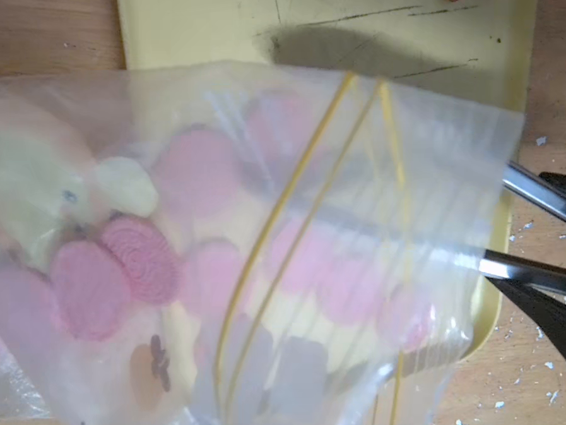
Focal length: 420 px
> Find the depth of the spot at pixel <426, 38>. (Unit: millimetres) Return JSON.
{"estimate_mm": 250}
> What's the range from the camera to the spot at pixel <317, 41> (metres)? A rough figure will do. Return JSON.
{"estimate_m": 0.22}
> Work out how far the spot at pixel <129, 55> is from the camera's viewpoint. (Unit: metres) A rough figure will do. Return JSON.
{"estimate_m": 0.19}
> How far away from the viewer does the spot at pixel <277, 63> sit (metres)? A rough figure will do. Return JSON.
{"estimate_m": 0.22}
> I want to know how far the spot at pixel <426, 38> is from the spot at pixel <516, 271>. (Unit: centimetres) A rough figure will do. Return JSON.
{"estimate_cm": 13}
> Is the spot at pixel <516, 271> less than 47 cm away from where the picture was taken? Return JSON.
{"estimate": true}
